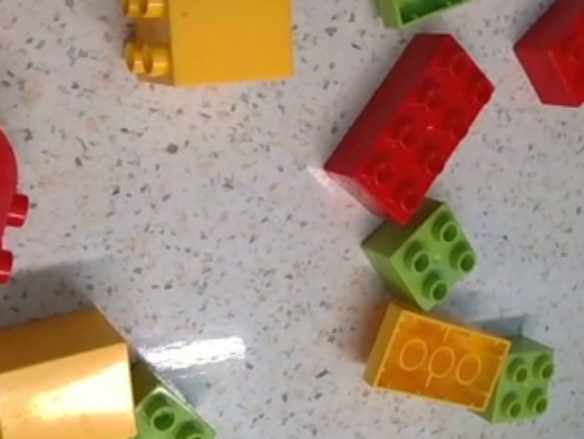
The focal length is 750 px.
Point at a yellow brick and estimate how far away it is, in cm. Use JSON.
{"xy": [213, 25], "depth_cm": 20.7}
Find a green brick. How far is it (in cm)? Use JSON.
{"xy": [420, 255], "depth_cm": 27.3}
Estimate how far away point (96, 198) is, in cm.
23.5
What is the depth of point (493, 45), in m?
0.299
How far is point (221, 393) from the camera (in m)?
0.273
